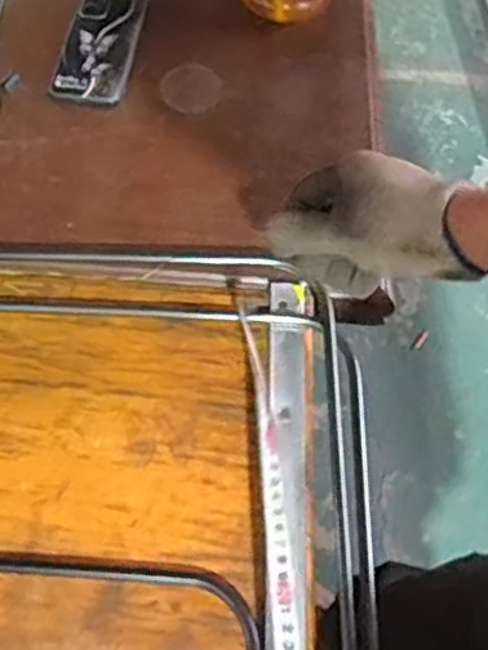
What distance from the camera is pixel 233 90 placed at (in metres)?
0.790

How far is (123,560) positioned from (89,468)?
0.072 metres

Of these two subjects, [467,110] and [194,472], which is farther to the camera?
[467,110]

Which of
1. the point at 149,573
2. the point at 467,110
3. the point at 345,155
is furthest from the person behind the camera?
the point at 467,110

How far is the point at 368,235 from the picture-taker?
51.8cm

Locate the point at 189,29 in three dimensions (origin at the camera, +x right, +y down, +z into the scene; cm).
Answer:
(-5.9, -32.3, 82.8)

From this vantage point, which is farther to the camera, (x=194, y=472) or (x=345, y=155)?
(x=345, y=155)

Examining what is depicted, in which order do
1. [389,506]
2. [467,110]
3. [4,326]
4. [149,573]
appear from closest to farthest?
[149,573]
[4,326]
[389,506]
[467,110]

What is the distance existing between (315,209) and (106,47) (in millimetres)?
352

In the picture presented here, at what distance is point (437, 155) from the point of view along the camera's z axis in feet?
5.778

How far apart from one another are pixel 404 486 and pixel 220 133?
848 mm

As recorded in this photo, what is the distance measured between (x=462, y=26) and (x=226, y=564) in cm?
166.4

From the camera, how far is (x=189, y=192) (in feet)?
2.354

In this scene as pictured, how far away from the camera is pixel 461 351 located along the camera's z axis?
4.865ft

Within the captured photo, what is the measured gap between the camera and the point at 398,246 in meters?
0.514

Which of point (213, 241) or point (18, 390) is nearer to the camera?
point (18, 390)

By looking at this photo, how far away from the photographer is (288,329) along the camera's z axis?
2.196 feet

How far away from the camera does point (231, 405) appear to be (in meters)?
0.642

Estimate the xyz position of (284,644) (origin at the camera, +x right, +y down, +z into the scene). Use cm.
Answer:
(2.4, 19.4, 51.6)

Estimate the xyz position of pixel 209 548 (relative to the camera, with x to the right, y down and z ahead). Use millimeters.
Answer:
(-26, 162, 600)

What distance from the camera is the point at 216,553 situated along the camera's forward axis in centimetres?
59.8

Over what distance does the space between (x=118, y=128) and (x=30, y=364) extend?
9.99 inches

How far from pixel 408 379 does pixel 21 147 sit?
93.7 cm
